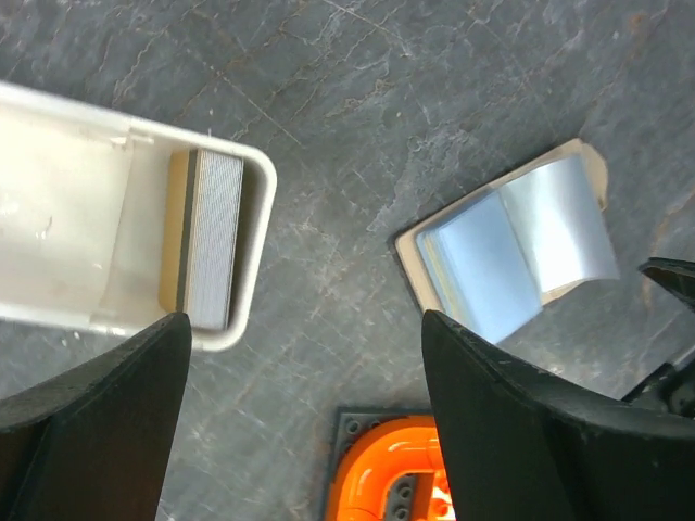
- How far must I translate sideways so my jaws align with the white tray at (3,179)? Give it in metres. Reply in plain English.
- To line the gripper up with the white tray at (3,179), it needs to move 0.157 metres to the left.
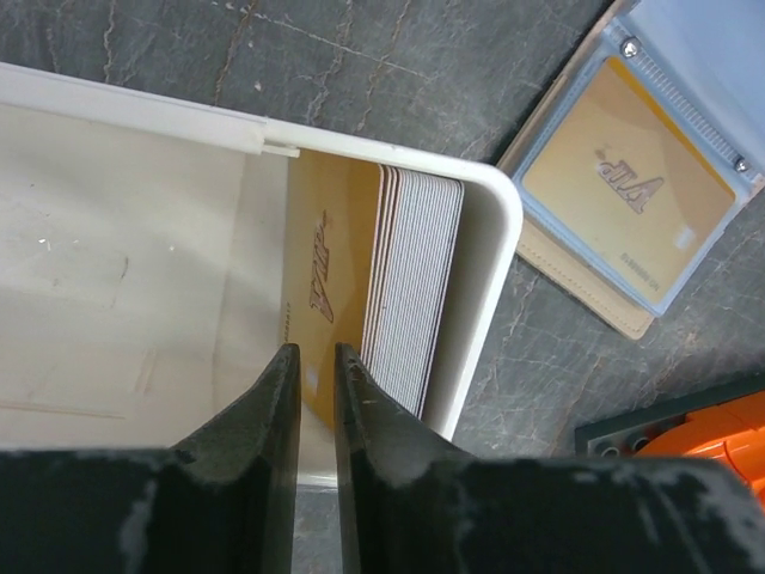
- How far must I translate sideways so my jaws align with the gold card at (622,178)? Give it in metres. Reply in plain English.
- To line the gripper up with the gold card at (622,178), it needs to move 0.112 metres to the right.
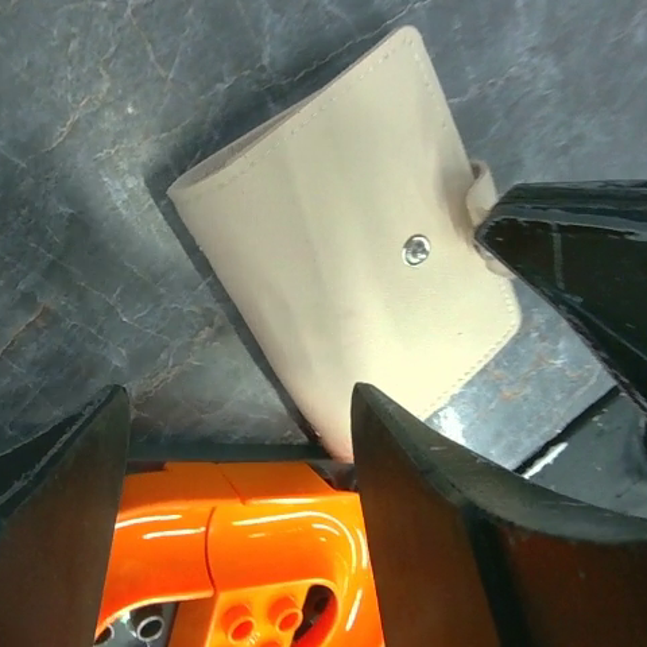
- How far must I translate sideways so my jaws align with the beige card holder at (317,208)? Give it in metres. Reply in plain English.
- To line the gripper up with the beige card holder at (317,208), it needs to move 0.020 metres to the right.
